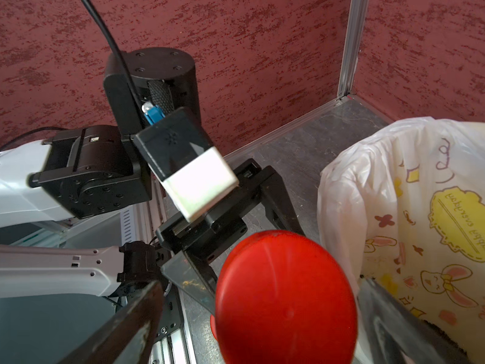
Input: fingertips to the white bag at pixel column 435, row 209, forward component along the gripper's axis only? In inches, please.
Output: about 6.3 inches
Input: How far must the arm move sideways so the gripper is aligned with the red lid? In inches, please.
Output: 0.4 inches right
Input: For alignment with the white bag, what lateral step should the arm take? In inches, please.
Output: 9.0 inches right
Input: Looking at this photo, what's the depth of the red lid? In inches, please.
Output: about 3.5 inches
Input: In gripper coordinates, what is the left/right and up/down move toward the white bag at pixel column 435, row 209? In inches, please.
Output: 9.0 inches right and 2.6 inches down
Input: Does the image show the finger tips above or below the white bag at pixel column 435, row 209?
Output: below
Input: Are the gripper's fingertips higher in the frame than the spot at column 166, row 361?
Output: yes
